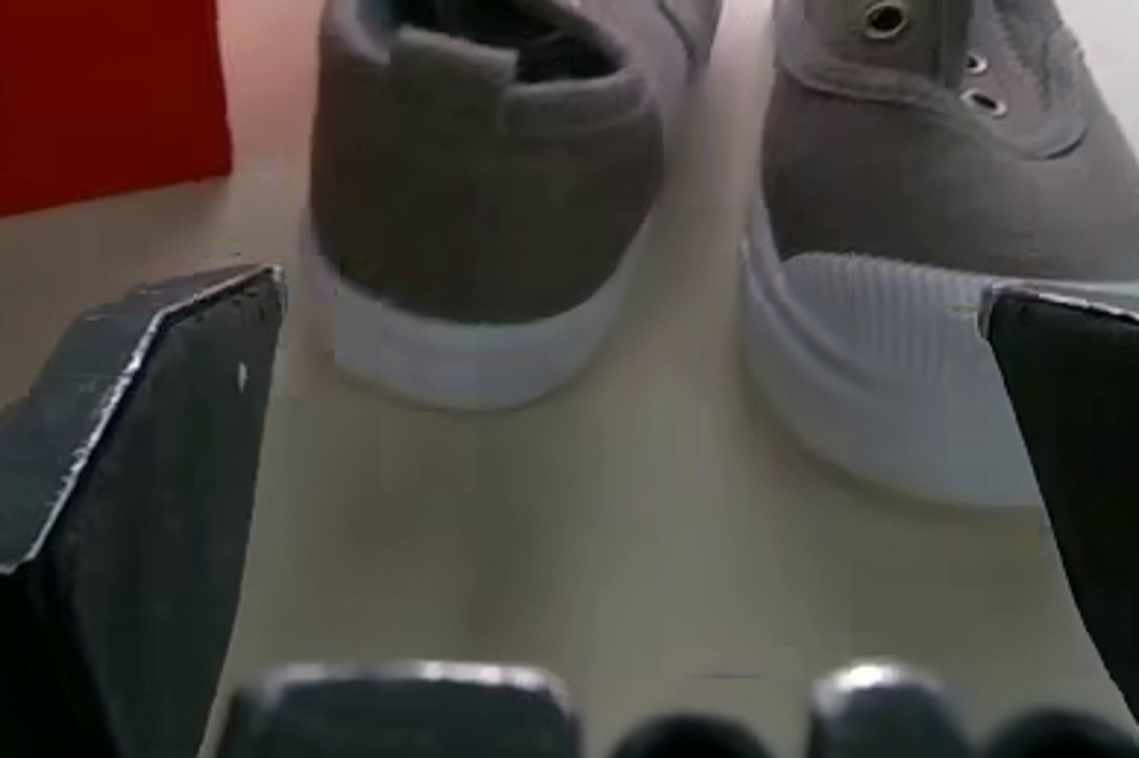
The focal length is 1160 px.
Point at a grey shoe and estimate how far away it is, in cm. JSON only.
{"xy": [952, 160], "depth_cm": 18.0}
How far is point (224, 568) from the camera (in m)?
0.08
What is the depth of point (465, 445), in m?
0.18
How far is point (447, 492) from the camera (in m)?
0.17
